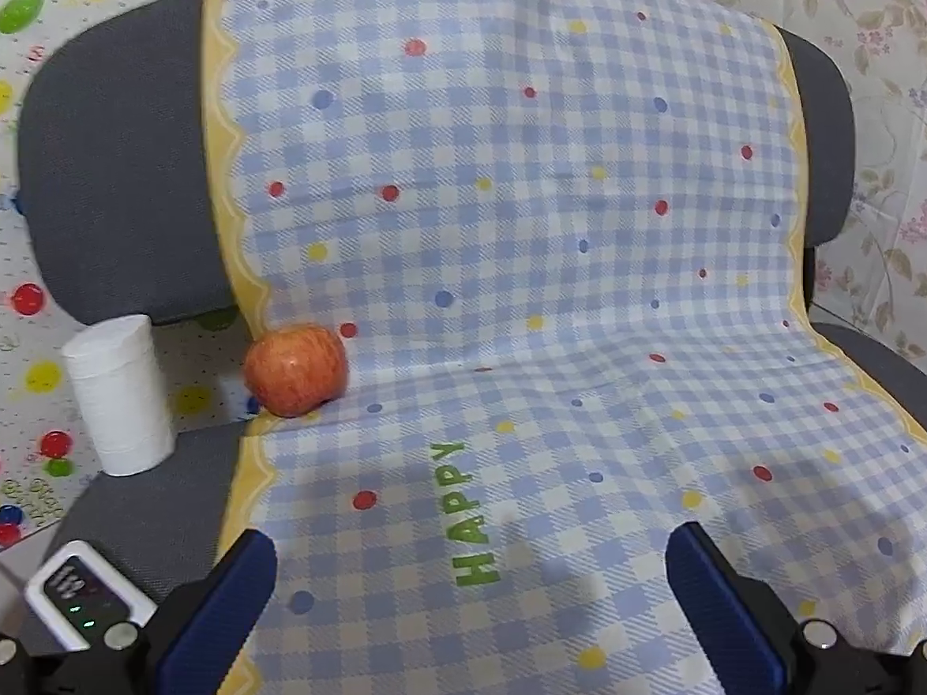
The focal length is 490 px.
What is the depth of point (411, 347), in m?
0.42
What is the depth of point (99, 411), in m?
0.28
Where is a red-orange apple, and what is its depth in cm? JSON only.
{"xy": [296, 370], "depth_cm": 34.0}
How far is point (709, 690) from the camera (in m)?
0.18
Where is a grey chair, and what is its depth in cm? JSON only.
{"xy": [101, 182], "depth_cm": 26.3}
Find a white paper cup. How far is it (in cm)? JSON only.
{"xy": [118, 407], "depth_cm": 28.5}
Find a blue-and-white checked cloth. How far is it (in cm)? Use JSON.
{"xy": [512, 279], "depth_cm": 40.4}
